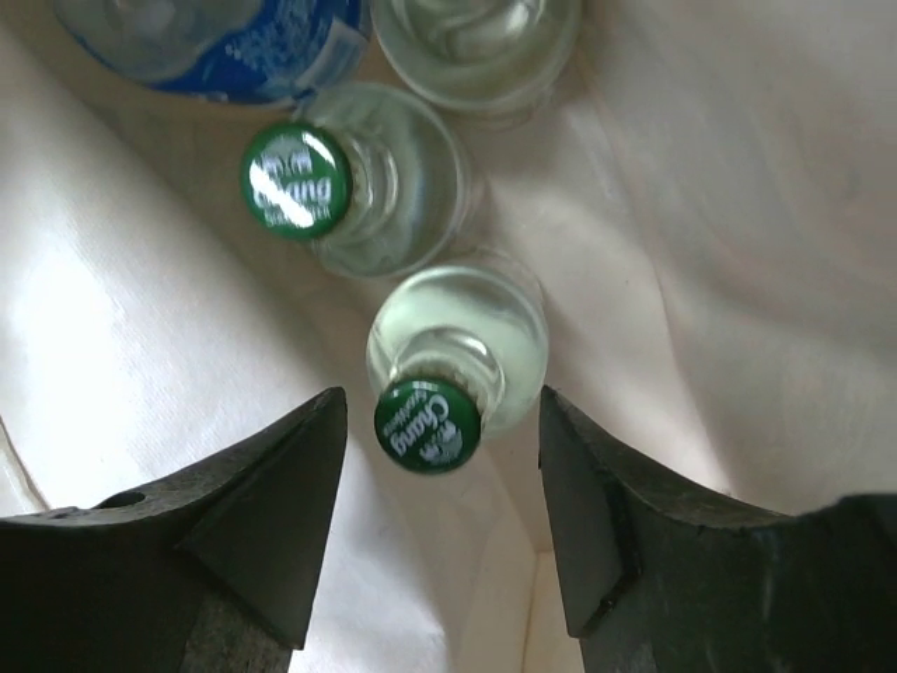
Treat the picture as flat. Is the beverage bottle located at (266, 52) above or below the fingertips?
Above.
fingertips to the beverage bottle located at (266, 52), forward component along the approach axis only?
Roughly 2.3 inches.
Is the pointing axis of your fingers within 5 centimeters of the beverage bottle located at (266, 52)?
No.
